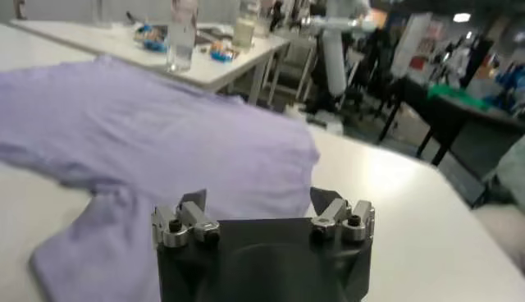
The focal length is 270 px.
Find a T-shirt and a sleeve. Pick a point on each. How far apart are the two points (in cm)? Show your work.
T-shirt: pixel (157, 132), depth ≈ 36.5 cm
Sleeve: pixel (91, 247), depth ≈ 21.4 cm
Gap in the image plane ≈ 10.3 cm
Depth gap = 36.5 − 21.4 = 15.1 cm
Total distance = √(gap in the image plane² + depth gap²) = √(10.3² + 15.1²) = 18.3 cm
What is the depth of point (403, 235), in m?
0.30
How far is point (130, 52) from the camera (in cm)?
60.5
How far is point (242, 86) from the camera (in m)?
2.85
